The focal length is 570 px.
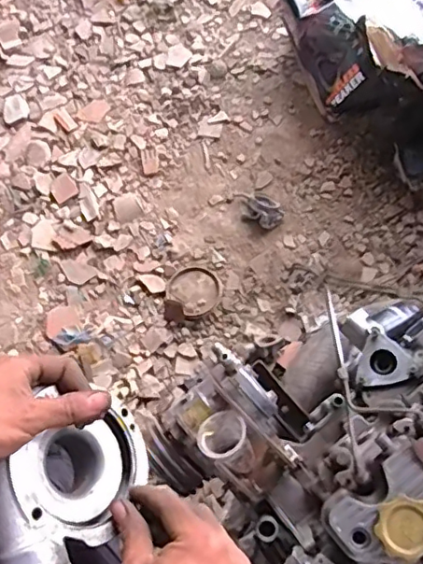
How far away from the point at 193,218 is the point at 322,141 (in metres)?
0.42

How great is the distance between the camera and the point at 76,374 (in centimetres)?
43.6

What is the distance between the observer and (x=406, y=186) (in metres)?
1.54

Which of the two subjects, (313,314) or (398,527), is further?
(313,314)

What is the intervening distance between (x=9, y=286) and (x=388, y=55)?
1097 mm

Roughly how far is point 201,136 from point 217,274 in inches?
16.37

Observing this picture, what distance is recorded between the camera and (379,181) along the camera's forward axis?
5.125 feet

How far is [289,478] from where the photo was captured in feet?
2.95

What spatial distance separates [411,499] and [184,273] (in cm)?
89.8

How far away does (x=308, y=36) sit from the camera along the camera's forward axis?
1.51 metres

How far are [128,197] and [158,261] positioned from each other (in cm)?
20.4

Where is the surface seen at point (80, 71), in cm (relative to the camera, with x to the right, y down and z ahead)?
(-38.0, -61.1, 166.3)

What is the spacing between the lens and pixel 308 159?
158.5 centimetres

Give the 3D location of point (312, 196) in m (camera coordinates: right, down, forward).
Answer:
(0.277, -0.234, 1.566)

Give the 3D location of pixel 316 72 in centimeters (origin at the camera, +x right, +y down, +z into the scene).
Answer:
(28.8, -57.8, 157.7)

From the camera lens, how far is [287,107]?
1629 millimetres

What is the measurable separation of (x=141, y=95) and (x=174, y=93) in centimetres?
9.5

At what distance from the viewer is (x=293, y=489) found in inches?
35.14

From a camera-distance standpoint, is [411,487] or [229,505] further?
[229,505]

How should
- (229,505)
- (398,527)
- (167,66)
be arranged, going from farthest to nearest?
(167,66)
(229,505)
(398,527)

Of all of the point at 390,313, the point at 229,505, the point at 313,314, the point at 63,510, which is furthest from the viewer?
the point at 313,314

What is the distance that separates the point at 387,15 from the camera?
1.39 m

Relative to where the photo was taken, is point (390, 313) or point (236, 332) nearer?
point (390, 313)
